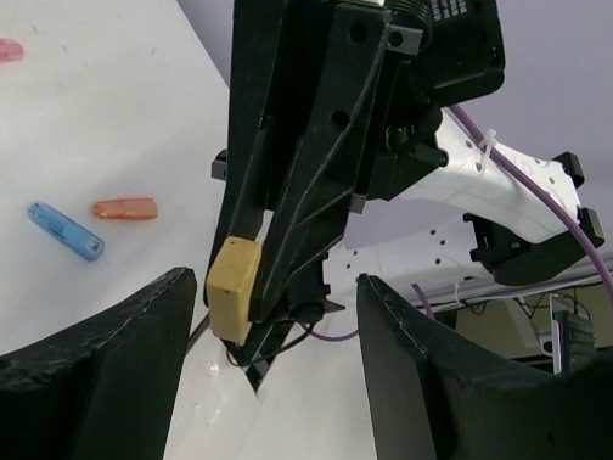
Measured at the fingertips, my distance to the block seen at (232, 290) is 1.7cm.
